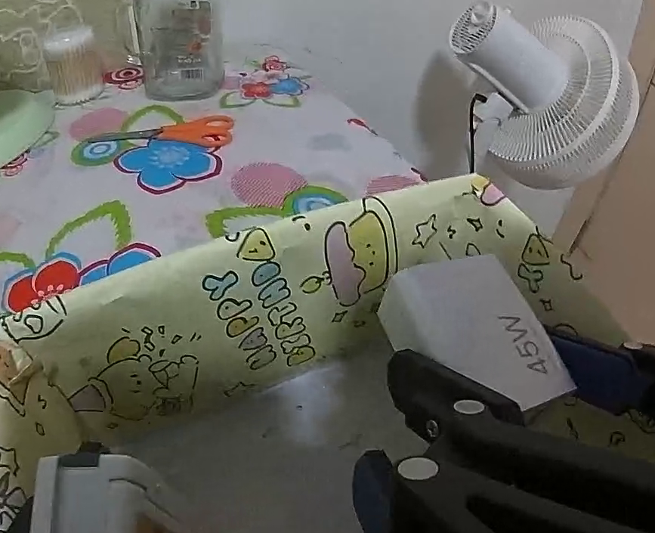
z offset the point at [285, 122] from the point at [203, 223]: 0.103 metres
